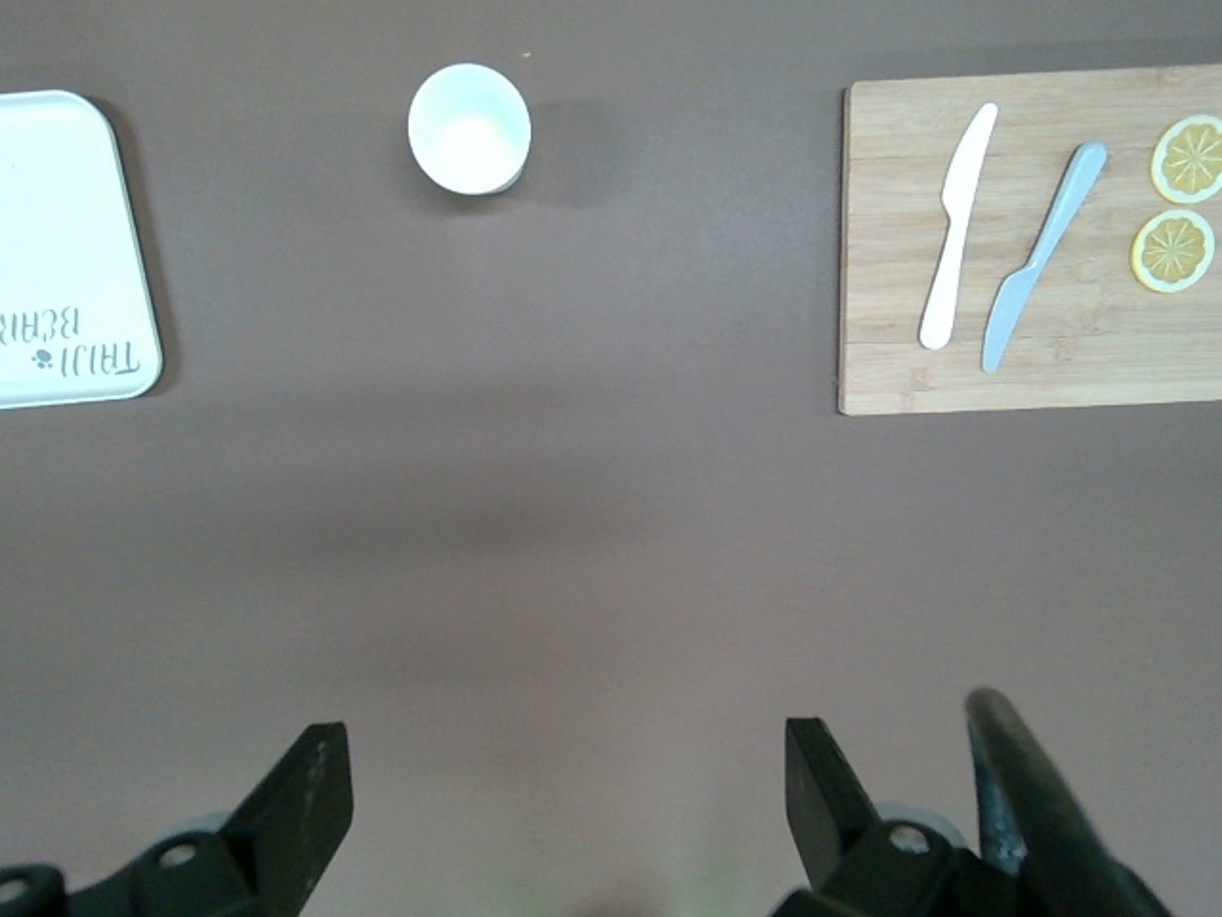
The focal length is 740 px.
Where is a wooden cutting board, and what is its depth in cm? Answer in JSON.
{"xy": [898, 363], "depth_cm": 55.6}
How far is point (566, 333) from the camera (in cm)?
56.7
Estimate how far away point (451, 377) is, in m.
0.574
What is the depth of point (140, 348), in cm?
56.6
